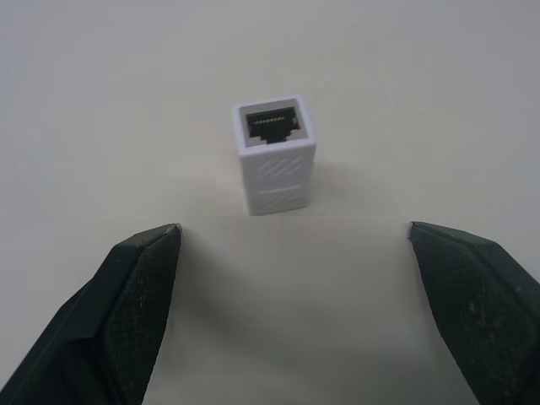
true width of the white coupler	1.9 cm.
